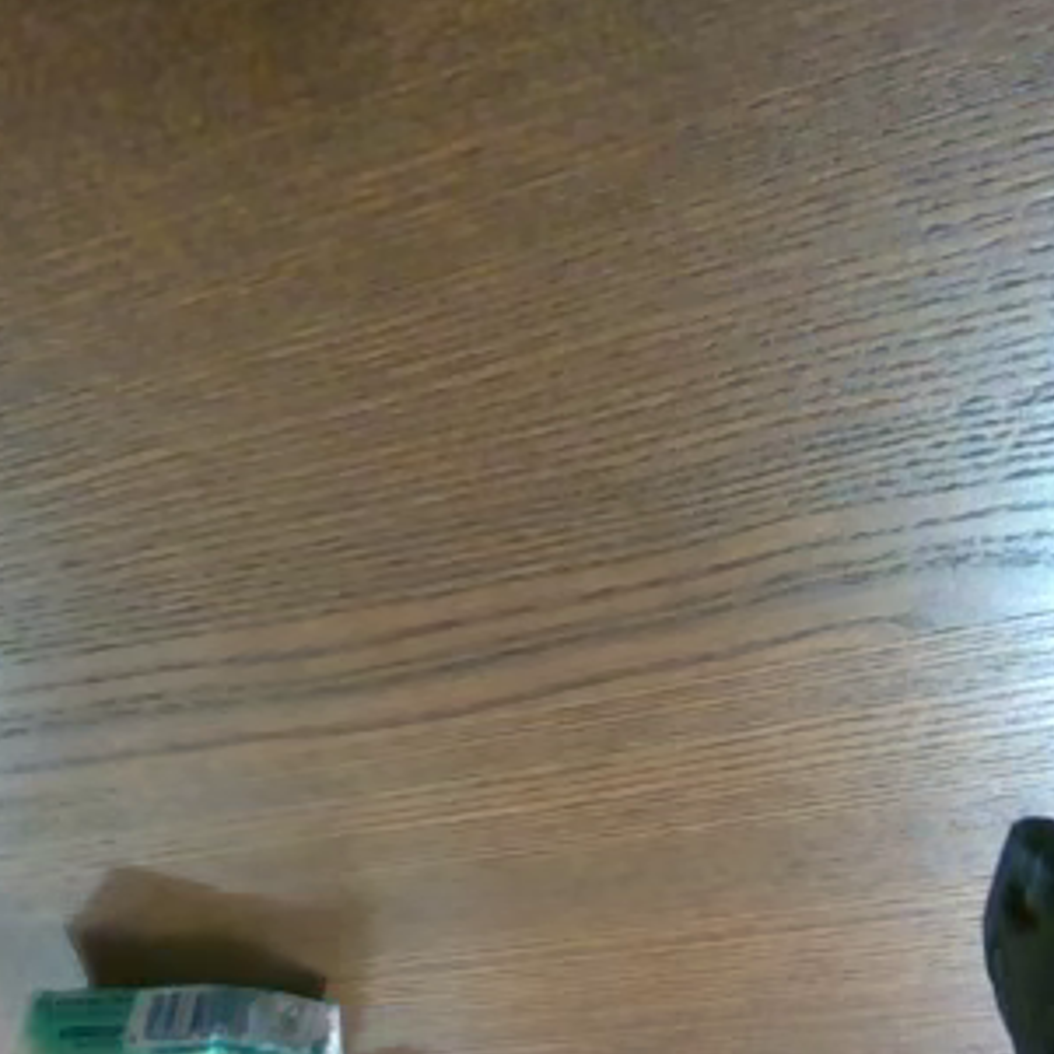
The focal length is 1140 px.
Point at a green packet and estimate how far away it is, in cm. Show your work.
Pixel: (113, 1038)
Endpoints: (22, 1038), (337, 1038)
Size in pixels = 337 - 22 = 315 px
Physical size ≈ 7.2 cm
Depth = focal length · physical size / size in pixels = 1140 · 7.2 / 315 = 26.1 cm
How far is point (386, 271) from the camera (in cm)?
18.2
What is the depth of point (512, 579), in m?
0.205
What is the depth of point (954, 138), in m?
0.161
